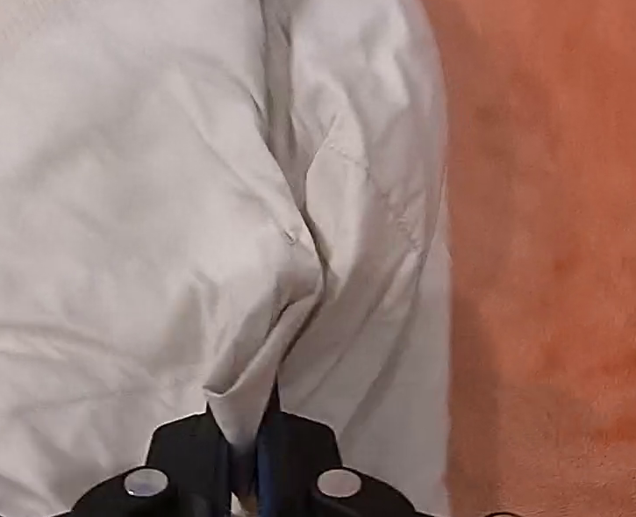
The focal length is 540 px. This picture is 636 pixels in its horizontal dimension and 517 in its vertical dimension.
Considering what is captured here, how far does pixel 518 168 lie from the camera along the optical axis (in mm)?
191

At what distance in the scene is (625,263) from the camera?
0.517 ft

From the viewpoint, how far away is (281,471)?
0.09 m

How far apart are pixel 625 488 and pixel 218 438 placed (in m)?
0.12

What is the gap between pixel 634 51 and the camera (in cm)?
18.7

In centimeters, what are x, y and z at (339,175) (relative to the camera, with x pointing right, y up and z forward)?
(0.6, 2.1, 13.9)

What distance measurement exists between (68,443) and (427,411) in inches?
4.16

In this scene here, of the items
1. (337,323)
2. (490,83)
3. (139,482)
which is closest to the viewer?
(139,482)

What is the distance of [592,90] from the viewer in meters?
0.19

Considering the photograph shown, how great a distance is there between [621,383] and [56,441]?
0.563 feet

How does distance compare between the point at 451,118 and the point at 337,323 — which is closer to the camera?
the point at 337,323

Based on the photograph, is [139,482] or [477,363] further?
[477,363]

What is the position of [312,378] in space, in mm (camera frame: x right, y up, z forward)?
(-1, -29, 130)

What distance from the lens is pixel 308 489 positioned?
0.08m

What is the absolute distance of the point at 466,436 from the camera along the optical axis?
0.16 m

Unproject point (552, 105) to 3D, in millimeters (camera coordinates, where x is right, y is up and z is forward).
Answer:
(95, 59, 195)

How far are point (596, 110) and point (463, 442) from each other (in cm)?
13.2

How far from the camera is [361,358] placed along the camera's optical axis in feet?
0.45

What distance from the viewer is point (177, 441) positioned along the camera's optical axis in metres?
0.09

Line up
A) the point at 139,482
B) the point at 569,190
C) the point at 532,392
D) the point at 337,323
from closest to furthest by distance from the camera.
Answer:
the point at 139,482 → the point at 337,323 → the point at 532,392 → the point at 569,190

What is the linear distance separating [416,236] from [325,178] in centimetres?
2.9

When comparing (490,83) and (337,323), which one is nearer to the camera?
(337,323)

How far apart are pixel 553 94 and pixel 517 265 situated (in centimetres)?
7.6
